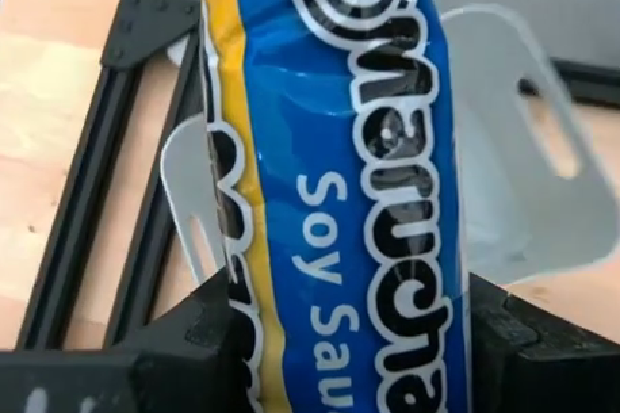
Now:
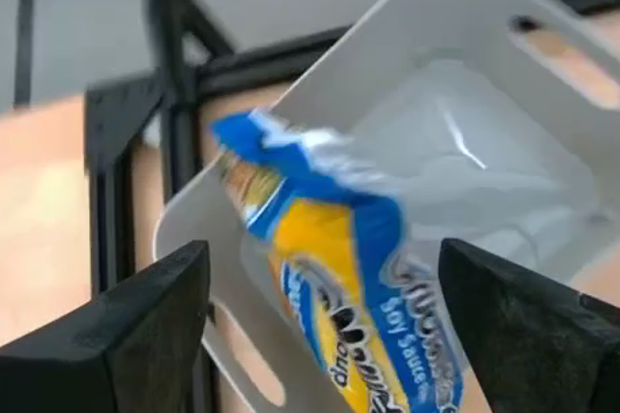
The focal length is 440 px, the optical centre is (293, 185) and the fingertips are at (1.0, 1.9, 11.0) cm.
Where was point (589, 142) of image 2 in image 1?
[536, 201]
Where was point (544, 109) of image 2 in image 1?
[514, 161]
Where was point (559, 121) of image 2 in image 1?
[520, 174]
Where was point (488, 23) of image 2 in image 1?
[499, 79]
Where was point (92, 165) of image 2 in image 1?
[109, 59]
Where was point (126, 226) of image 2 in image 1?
[121, 128]
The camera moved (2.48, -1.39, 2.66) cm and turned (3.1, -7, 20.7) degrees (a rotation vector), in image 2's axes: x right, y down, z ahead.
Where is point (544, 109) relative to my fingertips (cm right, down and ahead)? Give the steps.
Same point in image 1: (514, 161)
Lens distortion: small, but the shift is too small to rely on once the turn is undone
Depth by eye ≈ 21.8 cm
Right of the camera ≈ 12.6 cm
Down from the camera ≈ -3.8 cm
Offset = (right, down, depth) - fingertips = (12.6, -3.8, 21.8) - (1.0, 1.9, 11.0) = (11.6, -5.7, 10.8) cm
Between the fingers? no
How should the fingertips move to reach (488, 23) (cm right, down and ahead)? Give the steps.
Same point in image 1: (499, 79)
Lens distortion: small
Corrected for the turn = (499, 79) rotated by (-3.1, 7, -20.7) degrees = (513, 19)
Parallax in x = 513 - 488 = 25 px
Pixels from centre = 513 - 293 = 220 px
Depth = (focal length * move right - pixels from centre * move ahead) / parallax = (440 * 2.48 - 220 * 2.66) / 25 = (1091.2 - 585.2) / 25 = 506 / 25 = 20.2 cm
Right of the camera = (x - centre x) * depth / focal length = (488 - 293) * 20.2 / 440 = 9.0 cm
Down from the camera = (y - centre y) * depth / focal length = (23 - 185) * 20.2 / 440 = -7.4 cm
Offset = (right, down, depth) - fingertips = (9.0, -7.4, 20.2) - (1.0, 1.9, 11.0) = (8.0, -9.3, 9.2) cm
Between the fingers? no
